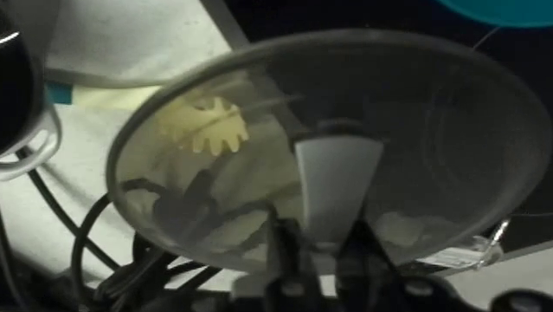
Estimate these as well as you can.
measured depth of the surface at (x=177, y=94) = 14 centimeters
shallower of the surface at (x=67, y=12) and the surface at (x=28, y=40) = the surface at (x=28, y=40)
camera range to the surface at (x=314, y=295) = 12 centimeters
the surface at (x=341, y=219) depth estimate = 15 centimeters
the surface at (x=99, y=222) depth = 42 centimeters
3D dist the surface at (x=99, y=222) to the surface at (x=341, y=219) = 31 centimeters
